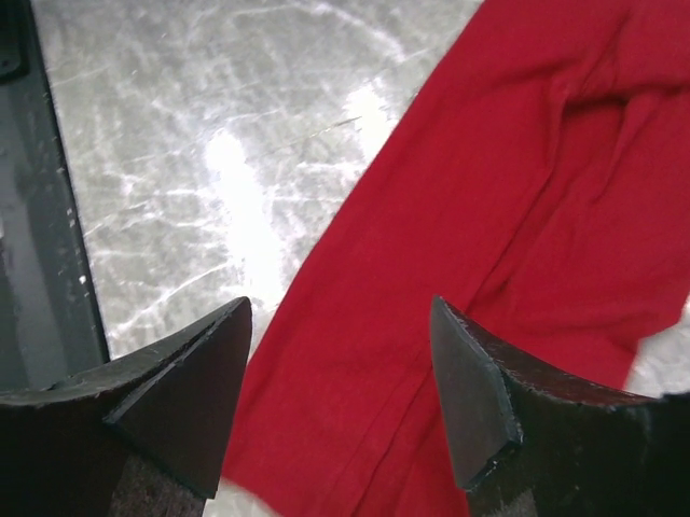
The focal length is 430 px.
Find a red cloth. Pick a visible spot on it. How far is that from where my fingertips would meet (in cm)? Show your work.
Where the fingertips would meet: pixel (338, 309), depth ≈ 14.9 cm
Red cloth: pixel (523, 198), depth ≈ 32.2 cm
Ahead = object depth − fingertip depth = 32.2 − 14.9 = 17.3 cm
Right of the fingertips ≈ 13.5 cm
Down from the fingertips ≈ -6.3 cm
Total distance = √(ahead² + right² + down²) = √(17.3² + 13.5² + (-6.3)²) = 22.8 cm
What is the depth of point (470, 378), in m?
0.096
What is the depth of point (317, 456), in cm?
30.7
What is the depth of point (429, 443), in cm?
30.1
